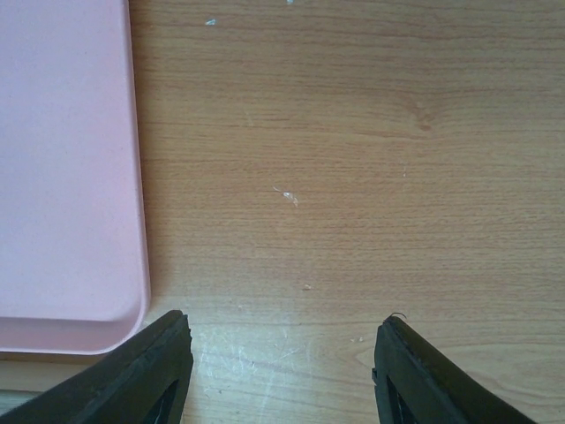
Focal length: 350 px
Need to know the nearer one: the surface at 420,216 or the surface at 149,371. Reply in plain English. -> Between the surface at 420,216 and the surface at 149,371, the lens is nearest to the surface at 149,371.
which one is more distant the surface at 259,229 or the surface at 395,378
Reply in plain English. -> Between the surface at 259,229 and the surface at 395,378, the one lying at greater depth is the surface at 259,229.
At what distance from the camera does the surface at 287,194 appear in centimeters? A rough figure will do. Reply in plain English. -> The surface at 287,194 lies at roughly 16 cm from the camera.
How far away does the surface at 18,37 sit from the point where this was shot in centimeters? A rough figure will do. Reply in plain English. -> The distance between the lens and the surface at 18,37 is 16 cm.
